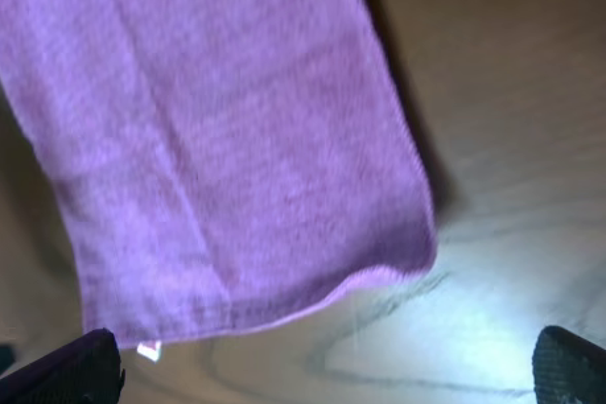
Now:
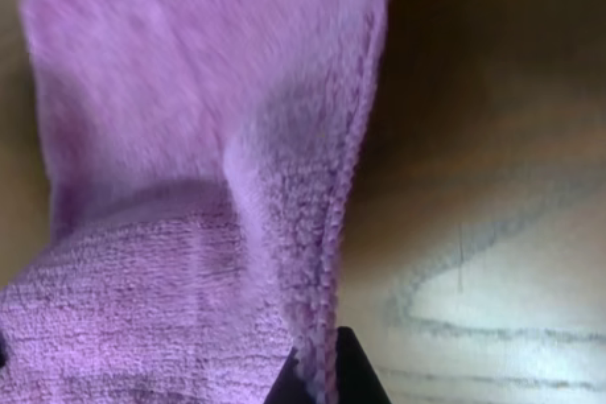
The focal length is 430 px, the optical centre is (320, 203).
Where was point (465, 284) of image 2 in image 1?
[361, 347]
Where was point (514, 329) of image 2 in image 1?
[395, 380]
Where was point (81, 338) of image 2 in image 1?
hidden
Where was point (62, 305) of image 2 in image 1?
hidden
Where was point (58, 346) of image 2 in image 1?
out of view
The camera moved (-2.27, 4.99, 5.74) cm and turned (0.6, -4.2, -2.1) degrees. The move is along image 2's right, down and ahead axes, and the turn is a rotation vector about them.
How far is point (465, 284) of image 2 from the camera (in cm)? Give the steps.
Same point in image 1: (361, 347)
Lens distortion: small
Corrected for the turn = (361, 347) rotated by (-0.6, 4.2, 2.1) degrees = (388, 355)
Parallax in x = 388 - 465 = -77 px
Pixels from centre = 388 - 320 = 68 px
Depth = (focal length * move right - pixels from centre * move ahead) / parallax = (430 * (-2.27) - 68 * 5.74) / (-77) = (-976.1 - 390.32) / (-77) = -1366.42 / (-77) = 17.7 cm
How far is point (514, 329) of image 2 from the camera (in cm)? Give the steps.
Same point in image 1: (395, 380)
Lens distortion: small
Corrected for the turn = (395, 380) rotated by (-0.6, 4.2, 2.1) degrees = (422, 391)
Parallax in x = 422 - 514 = -92 px
Pixels from centre = 422 - 320 = 102 px
Depth = (focal length * move right - pixels from centre * move ahead) / parallax = (430 * (-2.27) - 102 * 5.74) / (-92) = (-976.1 - 585.48) / (-92) = -1561.58 / (-92) = 17.0 cm
